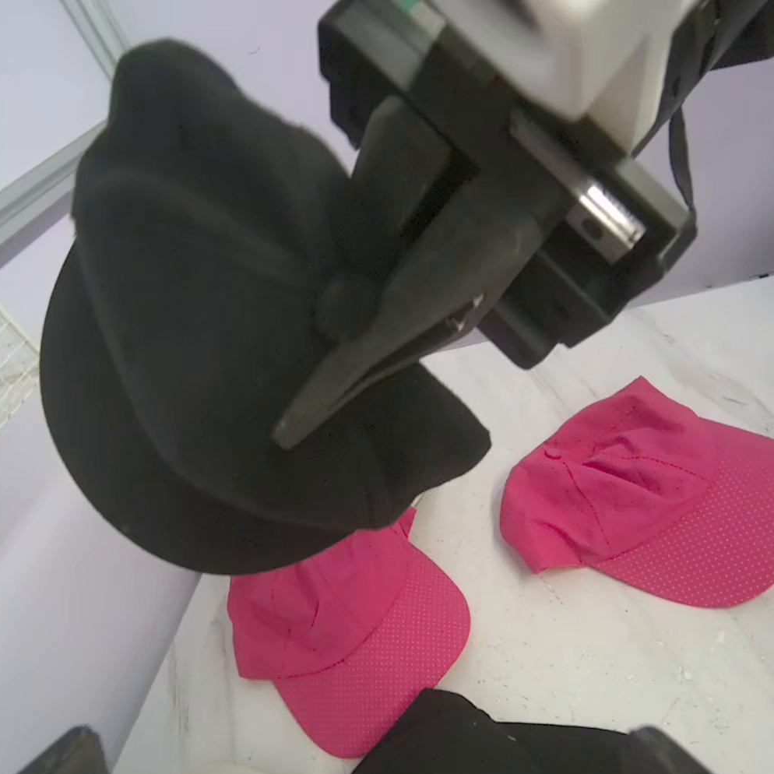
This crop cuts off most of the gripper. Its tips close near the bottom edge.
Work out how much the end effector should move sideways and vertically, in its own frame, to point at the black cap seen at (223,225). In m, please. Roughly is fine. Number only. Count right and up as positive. -0.04, 0.08
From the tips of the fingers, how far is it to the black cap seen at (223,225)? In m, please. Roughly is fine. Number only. 0.11
